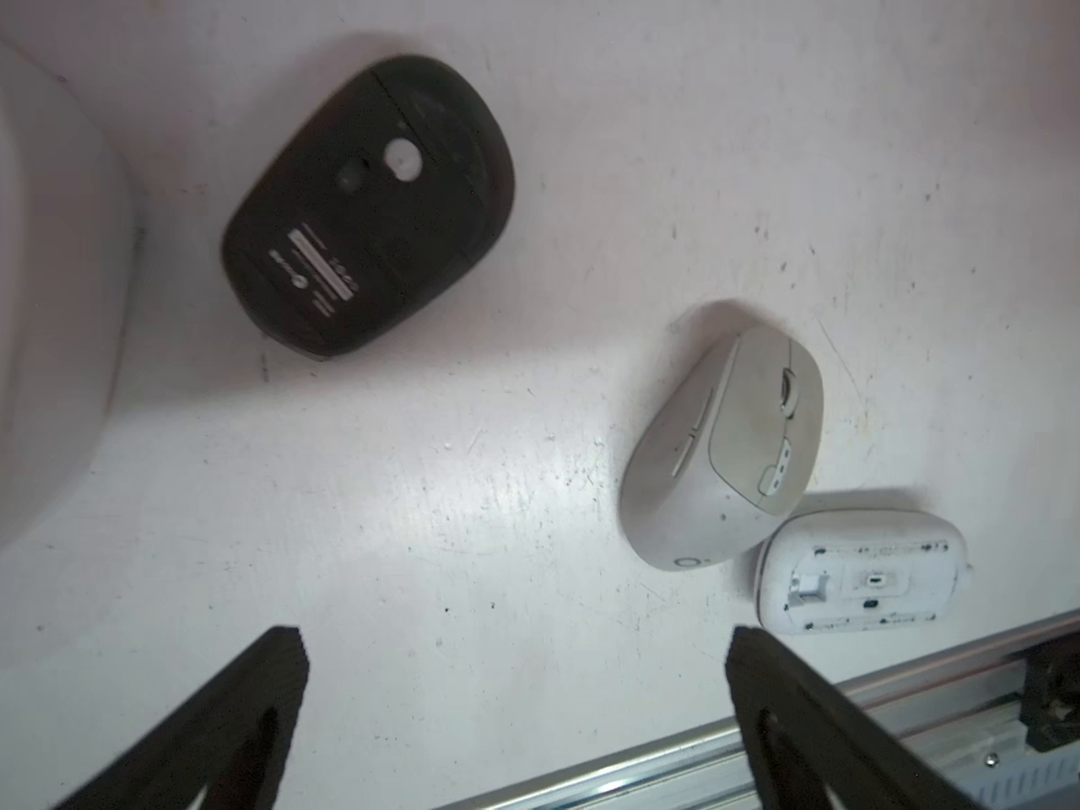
What's the overall length of the black mouse @ (x=373, y=212) (cm)? Use a full sentence.
The physical length of the black mouse @ (x=373, y=212) comes to roughly 9.4 centimeters.
how far away is the black mouse @ (x=373, y=212) from the camera in this shot
Give it in cm. Use a full sentence.
The range from the camera to the black mouse @ (x=373, y=212) is 13.6 centimeters.
